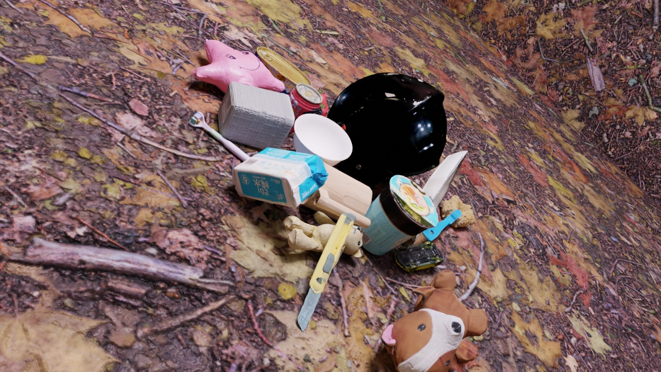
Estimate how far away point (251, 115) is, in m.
0.826
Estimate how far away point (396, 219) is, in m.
0.781
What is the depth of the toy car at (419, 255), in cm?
88.5
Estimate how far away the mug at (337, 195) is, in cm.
82.1
